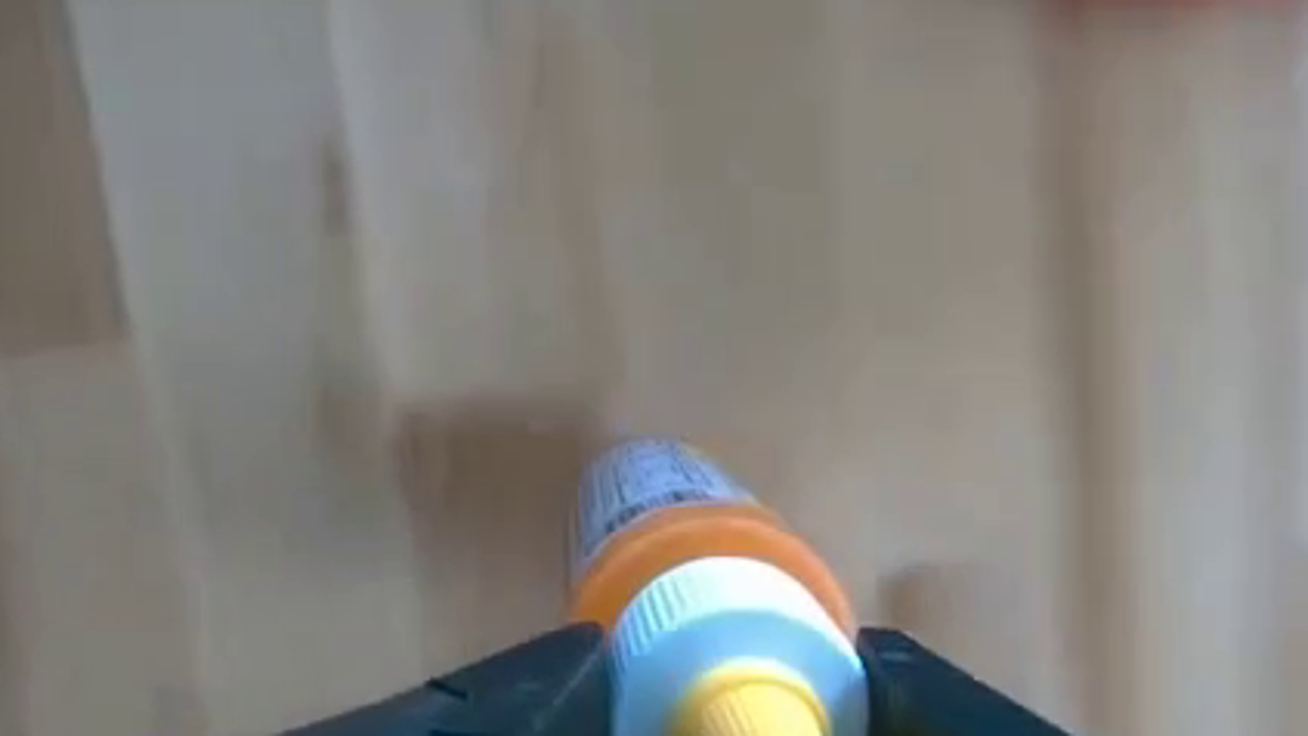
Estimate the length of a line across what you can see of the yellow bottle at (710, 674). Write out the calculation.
Physical span ~ 2.3 cm
Endpoints: (615, 700), (848, 638)
Span in the image = sqrt((848 - 615)**2 + (700 - 638)**2) = 241 px
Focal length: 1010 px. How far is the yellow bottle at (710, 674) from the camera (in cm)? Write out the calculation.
Depth = focal length * physical span / span in the image = 1010 * 2.3 / 241 = 9.6 cm
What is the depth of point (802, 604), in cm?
10.1
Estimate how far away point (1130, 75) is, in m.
0.20
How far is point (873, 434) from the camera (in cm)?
20.5
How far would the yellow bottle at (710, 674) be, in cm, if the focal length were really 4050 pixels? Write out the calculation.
Depth = focal length * physical span / span in the image = 4050 * 2.3 / 241 = 38.7 cm
